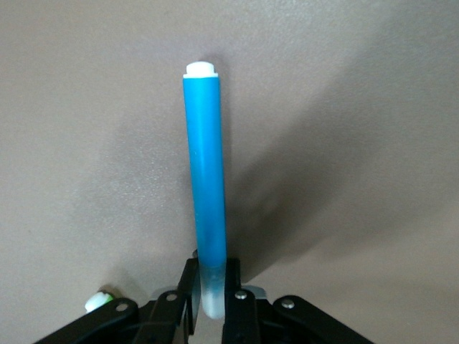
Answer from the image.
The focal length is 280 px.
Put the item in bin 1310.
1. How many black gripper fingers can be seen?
There are two black gripper fingers.
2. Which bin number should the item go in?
The item should go in bin 1310.
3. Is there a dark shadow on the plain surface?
Yes, there is.
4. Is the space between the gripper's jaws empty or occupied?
The space between the jaws is occupied by a blue, pen-shaped object.
